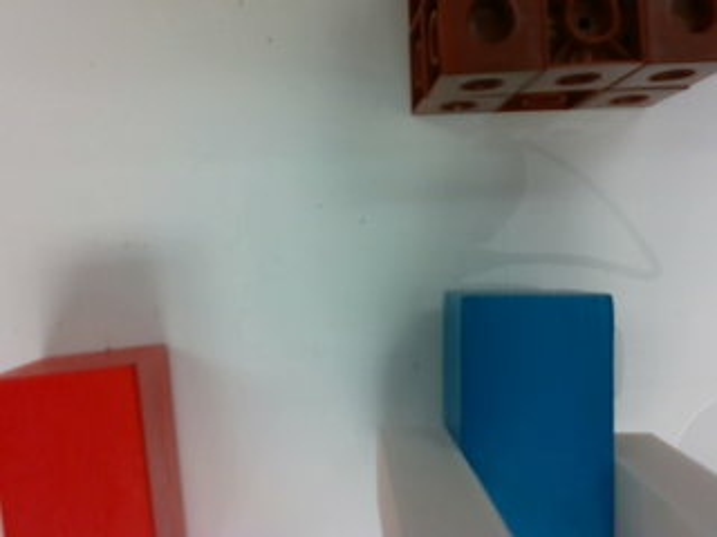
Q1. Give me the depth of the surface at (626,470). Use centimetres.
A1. Roughly 12.6 centimetres from the viewpoint.

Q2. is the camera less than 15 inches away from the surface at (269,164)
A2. Yes.

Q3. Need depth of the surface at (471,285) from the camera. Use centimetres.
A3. Looks like 16.4 centimetres.

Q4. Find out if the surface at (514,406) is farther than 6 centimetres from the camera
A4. Yes.

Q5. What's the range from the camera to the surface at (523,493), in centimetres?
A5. The depth is 13.0 centimetres.

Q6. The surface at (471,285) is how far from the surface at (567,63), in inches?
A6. roughly 2.2 inches

